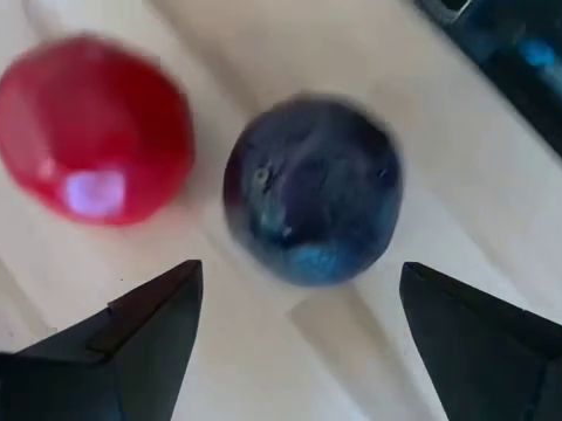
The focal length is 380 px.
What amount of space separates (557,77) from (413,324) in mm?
140

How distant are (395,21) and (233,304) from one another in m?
0.14

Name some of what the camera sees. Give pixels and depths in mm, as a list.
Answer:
- red fruit (90, 129): 112 mm
- dark purple plum (310, 186): 110 mm

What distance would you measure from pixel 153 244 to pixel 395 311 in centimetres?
10.7

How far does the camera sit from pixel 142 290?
0.272 feet

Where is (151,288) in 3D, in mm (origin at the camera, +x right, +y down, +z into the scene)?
(-29, 18, 85)

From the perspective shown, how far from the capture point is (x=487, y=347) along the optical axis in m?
0.07

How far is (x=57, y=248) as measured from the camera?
165 millimetres

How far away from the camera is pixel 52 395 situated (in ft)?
0.14

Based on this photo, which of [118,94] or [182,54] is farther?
[182,54]

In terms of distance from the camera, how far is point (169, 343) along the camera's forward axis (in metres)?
0.08

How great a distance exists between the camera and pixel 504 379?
0.220 feet

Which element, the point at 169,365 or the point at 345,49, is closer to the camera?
the point at 169,365

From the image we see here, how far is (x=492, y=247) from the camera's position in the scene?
16.2 centimetres

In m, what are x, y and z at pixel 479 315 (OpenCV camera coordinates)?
(0.038, 0.020, 0.073)

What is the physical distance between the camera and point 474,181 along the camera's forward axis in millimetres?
165

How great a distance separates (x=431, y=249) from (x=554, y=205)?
0.186 feet
